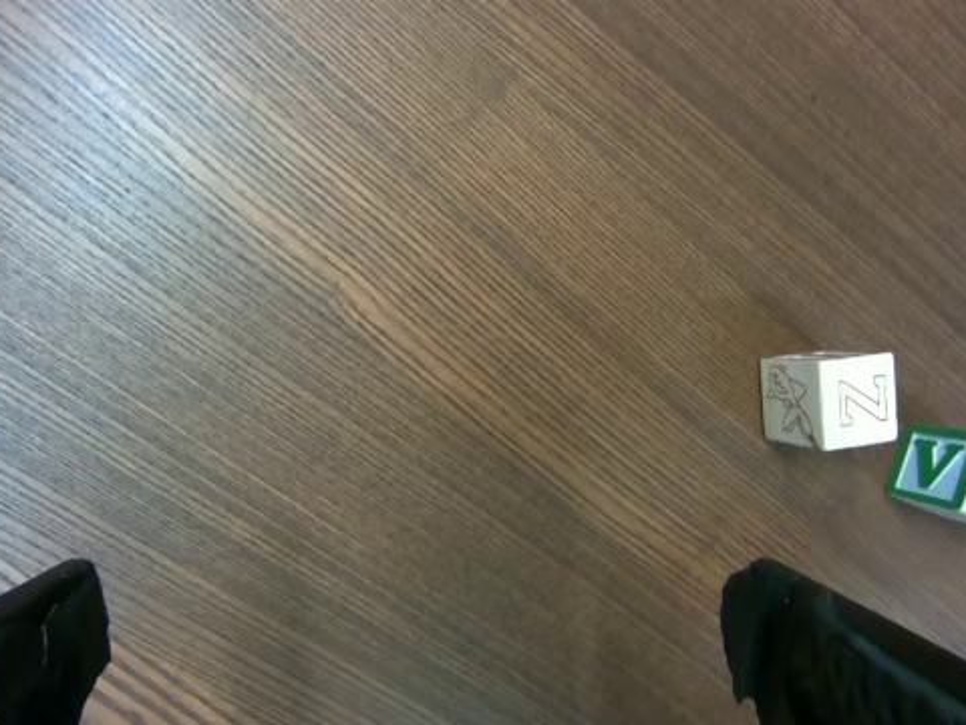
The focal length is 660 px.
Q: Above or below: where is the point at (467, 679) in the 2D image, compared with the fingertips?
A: Below
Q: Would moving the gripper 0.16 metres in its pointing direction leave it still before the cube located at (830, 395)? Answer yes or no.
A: No
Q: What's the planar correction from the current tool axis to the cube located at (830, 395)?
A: Right: 0.132 metres; down: 0.031 metres
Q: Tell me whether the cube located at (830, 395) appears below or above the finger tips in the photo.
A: Above
